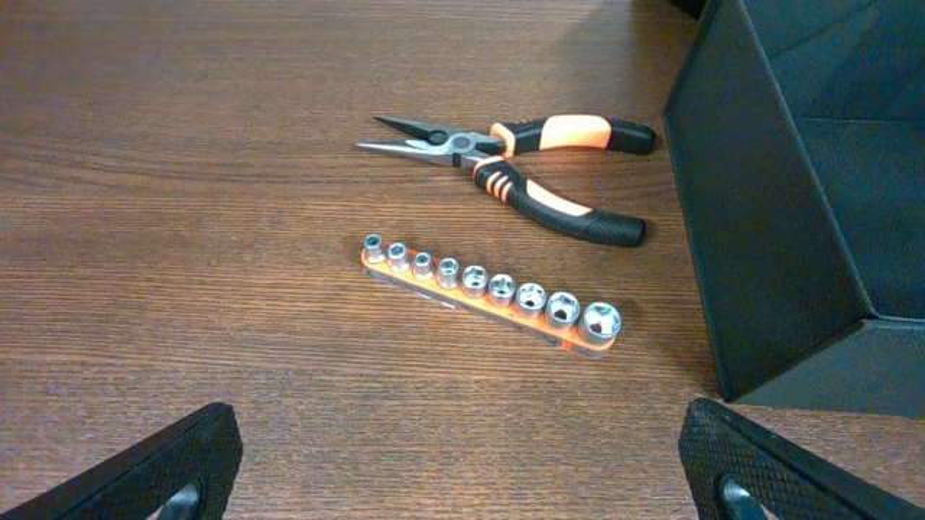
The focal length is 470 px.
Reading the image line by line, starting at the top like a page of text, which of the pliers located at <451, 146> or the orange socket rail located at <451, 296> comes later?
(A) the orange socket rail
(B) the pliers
A
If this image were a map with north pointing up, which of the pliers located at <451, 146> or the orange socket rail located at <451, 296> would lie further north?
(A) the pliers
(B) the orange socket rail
A
